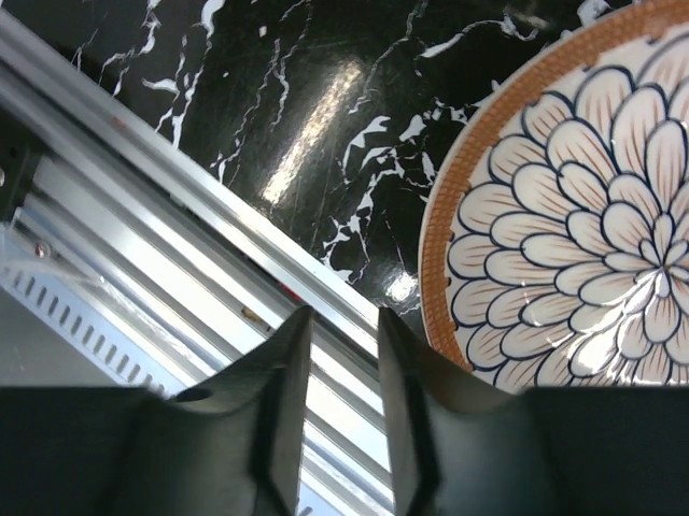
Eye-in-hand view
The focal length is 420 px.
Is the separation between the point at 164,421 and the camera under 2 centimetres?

Nope

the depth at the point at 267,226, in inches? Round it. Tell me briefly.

The camera is separated from the point at 267,226 by 10 inches.

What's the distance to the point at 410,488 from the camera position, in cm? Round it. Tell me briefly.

In camera coordinates, the point at 410,488 has a depth of 7 centimetres.

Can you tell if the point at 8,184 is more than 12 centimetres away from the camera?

Yep

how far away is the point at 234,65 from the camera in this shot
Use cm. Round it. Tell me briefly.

Looking through the camera, the point at 234,65 is about 22 centimetres away.

